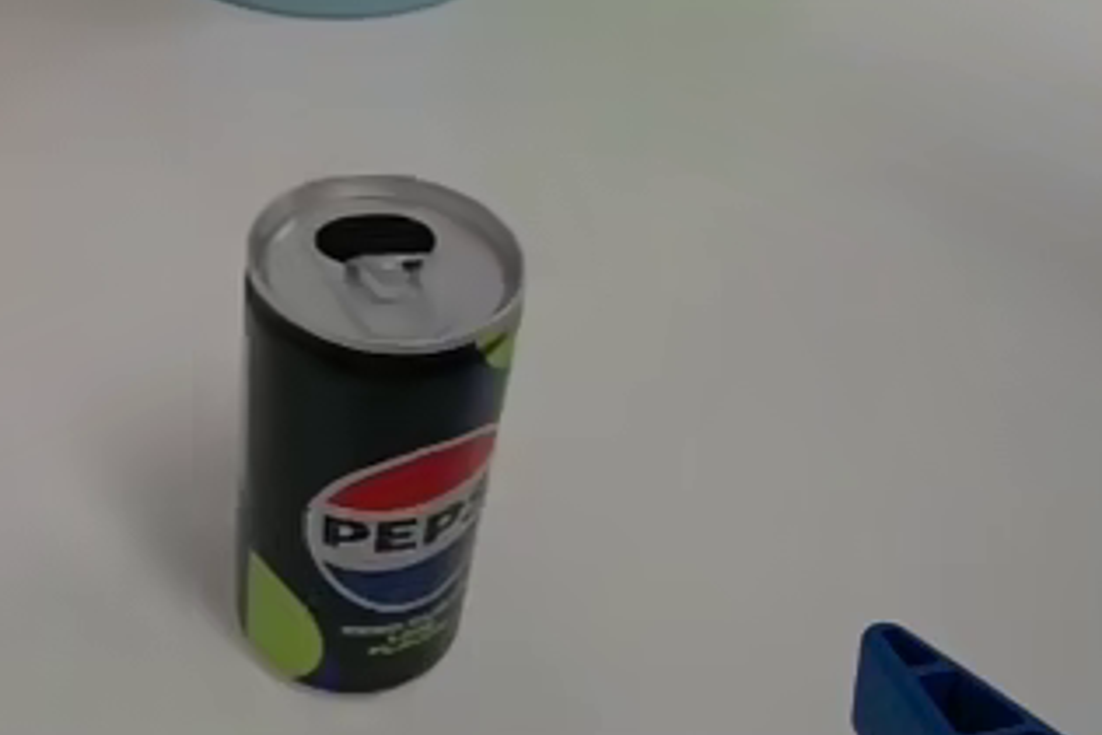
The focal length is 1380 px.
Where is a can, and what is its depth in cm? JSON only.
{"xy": [376, 348], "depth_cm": 23.7}
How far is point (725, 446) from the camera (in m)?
0.367
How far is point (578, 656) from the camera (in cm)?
30.9
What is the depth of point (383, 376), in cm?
24.0
